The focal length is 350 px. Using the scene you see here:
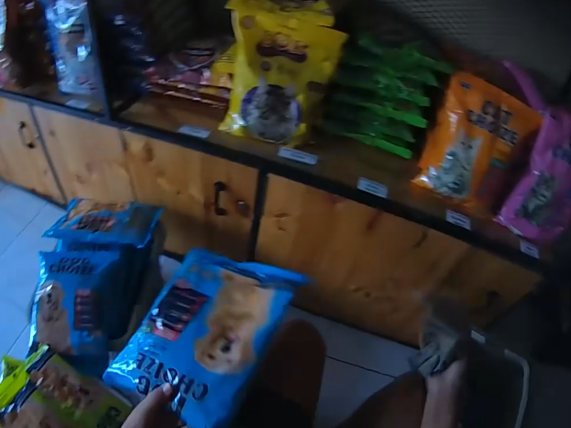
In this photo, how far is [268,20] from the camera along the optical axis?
1.930ft

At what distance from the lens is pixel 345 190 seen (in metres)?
0.69

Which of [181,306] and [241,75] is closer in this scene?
[181,306]

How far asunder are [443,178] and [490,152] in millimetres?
113

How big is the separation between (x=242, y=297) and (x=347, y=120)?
0.45m

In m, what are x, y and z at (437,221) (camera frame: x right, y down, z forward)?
(0.316, 0.015, 0.681)

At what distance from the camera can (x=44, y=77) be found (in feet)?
2.56

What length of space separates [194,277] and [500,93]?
2.130 ft

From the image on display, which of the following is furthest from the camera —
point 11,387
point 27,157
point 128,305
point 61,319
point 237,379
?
point 27,157

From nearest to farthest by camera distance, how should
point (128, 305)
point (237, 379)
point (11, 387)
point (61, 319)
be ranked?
point (237, 379) < point (11, 387) < point (61, 319) < point (128, 305)

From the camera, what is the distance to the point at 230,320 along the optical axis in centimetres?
47.3

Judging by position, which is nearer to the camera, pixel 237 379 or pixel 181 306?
pixel 237 379

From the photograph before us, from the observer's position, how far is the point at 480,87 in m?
0.57

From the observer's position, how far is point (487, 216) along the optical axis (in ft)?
2.31

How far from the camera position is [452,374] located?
48.7cm

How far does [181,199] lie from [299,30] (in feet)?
1.81

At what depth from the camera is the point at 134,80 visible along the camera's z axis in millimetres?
801

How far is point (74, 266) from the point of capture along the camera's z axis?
70.5cm

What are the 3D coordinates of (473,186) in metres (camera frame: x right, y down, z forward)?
(0.387, -0.053, 0.645)

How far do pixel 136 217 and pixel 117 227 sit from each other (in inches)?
2.67

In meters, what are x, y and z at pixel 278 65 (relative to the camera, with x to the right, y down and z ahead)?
(-0.006, -0.281, 0.631)

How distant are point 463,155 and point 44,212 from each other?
1392mm
